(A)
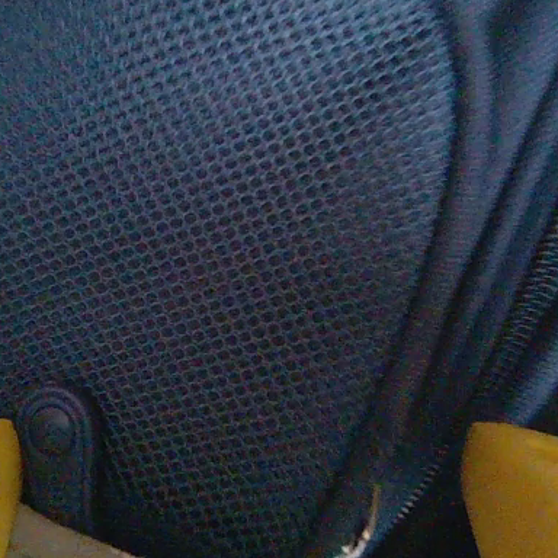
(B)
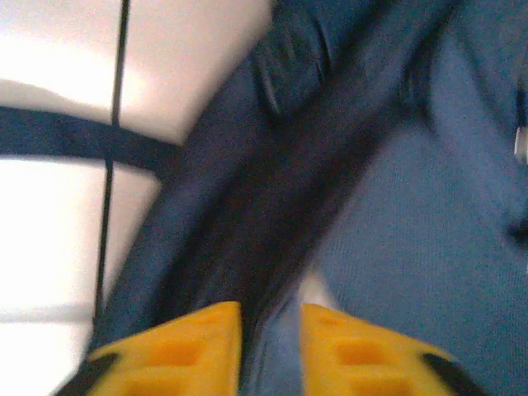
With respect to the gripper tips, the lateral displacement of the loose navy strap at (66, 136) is 10 cm left.
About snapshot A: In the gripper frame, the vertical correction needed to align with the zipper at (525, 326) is 2 cm up.
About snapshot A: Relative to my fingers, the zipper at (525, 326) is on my right.
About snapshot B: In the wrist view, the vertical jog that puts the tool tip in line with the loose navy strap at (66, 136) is 3 cm up.
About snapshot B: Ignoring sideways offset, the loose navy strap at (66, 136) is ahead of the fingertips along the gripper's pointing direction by 9 cm.
